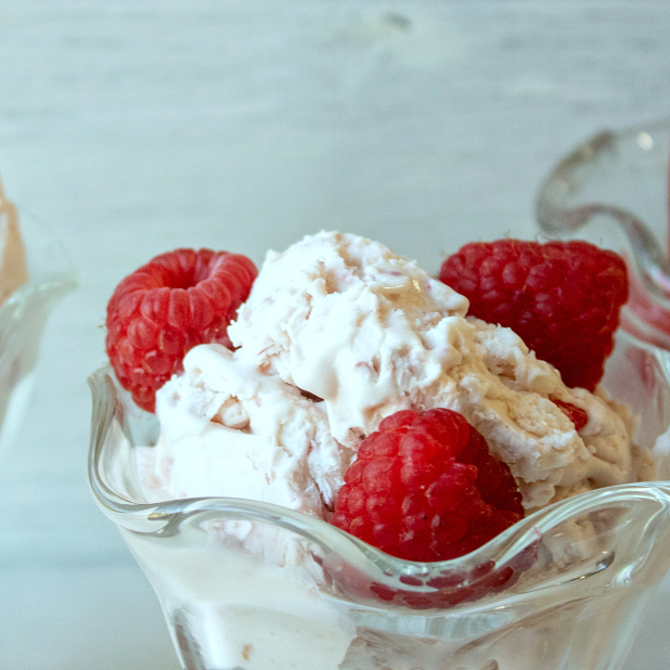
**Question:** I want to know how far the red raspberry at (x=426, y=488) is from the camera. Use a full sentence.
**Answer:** In camera coordinates, the red raspberry at (x=426, y=488) has a depth of 0.164 m.

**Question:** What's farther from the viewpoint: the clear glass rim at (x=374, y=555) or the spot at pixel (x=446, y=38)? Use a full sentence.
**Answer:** In this photo, of the clear glass rim at (x=374, y=555) and the spot at pixel (x=446, y=38), the more distant one is the spot at pixel (x=446, y=38).

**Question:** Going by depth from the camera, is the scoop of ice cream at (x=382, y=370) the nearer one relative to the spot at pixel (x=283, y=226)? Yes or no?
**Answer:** Yes.

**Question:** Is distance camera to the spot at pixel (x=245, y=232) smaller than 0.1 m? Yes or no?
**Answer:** No.

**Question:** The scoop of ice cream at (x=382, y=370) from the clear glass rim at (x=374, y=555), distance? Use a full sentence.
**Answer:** The 3D distance between the scoop of ice cream at (x=382, y=370) and the clear glass rim at (x=374, y=555) comes to 0.027 m.

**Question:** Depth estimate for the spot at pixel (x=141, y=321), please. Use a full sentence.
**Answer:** The distance between the lens and the spot at pixel (x=141, y=321) is 0.196 m.

